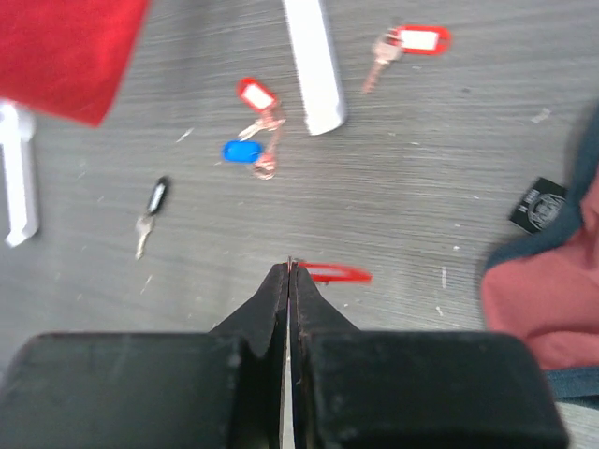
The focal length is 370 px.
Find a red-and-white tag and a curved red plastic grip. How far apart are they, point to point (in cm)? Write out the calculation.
Red-and-white tag: pixel (253, 93), depth ≈ 36.8 cm
Curved red plastic grip: pixel (325, 273), depth ≈ 33.1 cm
Gap across the image ≈ 18.9 cm
Depth gap = 36.8 - 33.1 = 3.7 cm
Straight-line distance = √(gap across the image² + depth gap²) = √(18.9² + 3.7²) = 19.3 cm
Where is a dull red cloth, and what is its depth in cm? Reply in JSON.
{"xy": [65, 49], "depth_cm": 25.9}
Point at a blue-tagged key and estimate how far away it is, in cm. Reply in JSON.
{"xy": [244, 152], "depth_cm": 37.1}
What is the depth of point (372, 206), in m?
0.315
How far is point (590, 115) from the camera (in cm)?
24.9
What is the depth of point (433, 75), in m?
0.297
